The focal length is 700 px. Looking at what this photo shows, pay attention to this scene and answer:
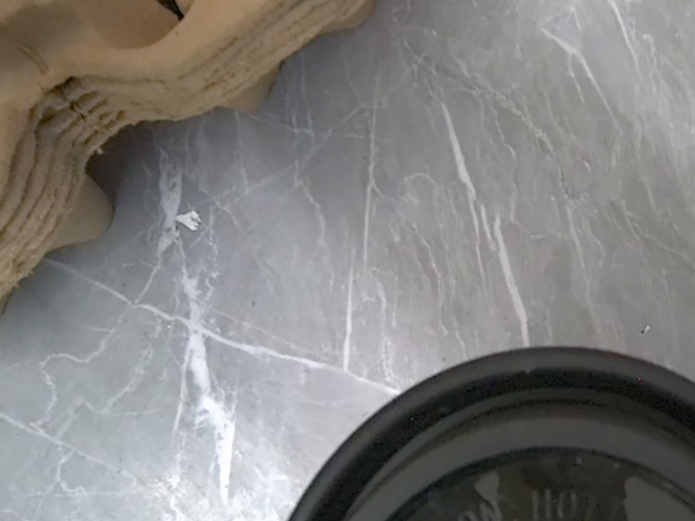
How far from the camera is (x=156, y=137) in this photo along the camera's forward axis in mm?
271

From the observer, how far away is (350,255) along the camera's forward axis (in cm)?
24.0

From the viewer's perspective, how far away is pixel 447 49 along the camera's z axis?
24.3 cm

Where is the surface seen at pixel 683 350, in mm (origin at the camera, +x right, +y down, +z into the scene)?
(102, 26, 197)

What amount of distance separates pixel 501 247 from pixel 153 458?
0.416 ft

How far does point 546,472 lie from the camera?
8.8 cm

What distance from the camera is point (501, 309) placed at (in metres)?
0.220

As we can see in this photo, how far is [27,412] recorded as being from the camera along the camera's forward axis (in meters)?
0.266

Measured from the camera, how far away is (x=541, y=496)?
0.087m

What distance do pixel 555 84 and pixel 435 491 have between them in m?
0.170

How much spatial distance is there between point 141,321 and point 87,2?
9.1 cm

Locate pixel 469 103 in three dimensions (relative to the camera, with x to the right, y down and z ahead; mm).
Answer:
(42, -49, 237)

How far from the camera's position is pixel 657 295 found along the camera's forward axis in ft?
0.667

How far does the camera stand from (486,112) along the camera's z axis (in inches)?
9.22

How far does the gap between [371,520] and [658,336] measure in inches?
5.59

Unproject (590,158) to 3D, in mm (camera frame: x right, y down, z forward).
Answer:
(79, -32, 219)

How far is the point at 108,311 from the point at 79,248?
0.023 metres

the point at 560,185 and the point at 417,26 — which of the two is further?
the point at 417,26

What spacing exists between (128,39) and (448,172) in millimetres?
94

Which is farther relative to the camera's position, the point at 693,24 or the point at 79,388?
the point at 79,388
